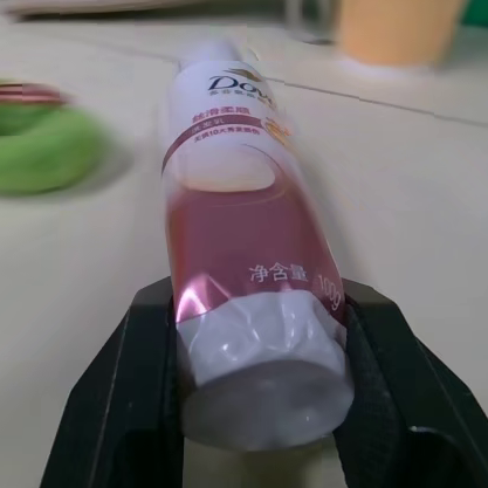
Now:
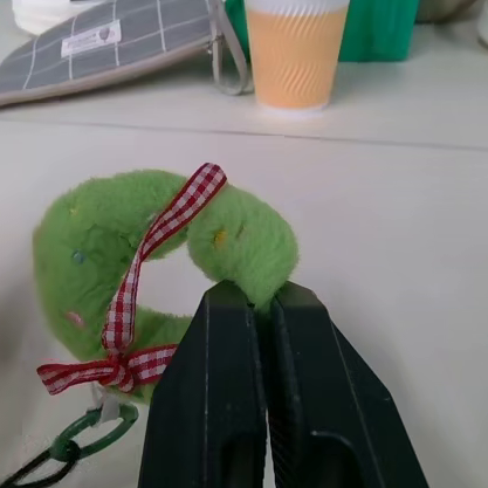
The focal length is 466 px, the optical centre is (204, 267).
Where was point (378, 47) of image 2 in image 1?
out of view
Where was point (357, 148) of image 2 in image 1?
[464, 129]
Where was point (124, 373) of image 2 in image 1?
moved
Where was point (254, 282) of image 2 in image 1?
moved
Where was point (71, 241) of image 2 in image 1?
moved
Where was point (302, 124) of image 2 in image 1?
[390, 87]
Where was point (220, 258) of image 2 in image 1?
moved
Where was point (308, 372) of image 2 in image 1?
on the gripper
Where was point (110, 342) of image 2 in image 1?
moved
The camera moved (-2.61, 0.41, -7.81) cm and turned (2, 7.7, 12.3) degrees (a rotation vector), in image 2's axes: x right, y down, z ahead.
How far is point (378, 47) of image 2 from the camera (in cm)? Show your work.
Same point in image 1: out of view, so can't triangulate
Estimated depth: about 38.1 cm
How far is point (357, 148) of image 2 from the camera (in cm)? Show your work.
Same point in image 1: (464, 129)
Lens distortion: small
Corrected for the turn = (464, 129) rotated by (-2, -7.7, -12.3) degrees = (355, 112)
Disparity in y = 112 - 148 = -36 px
Pixels from centre = 112 - 267 = -155 px
Depth = (focal length * move down - pixels from centre * move ahead) / disparity = (466 * 0.41 - (-155) * (-7.81)) / (-36) = (191.06 - 1210.55) / (-36) = -1019.49 / (-36) = 28.3 cm
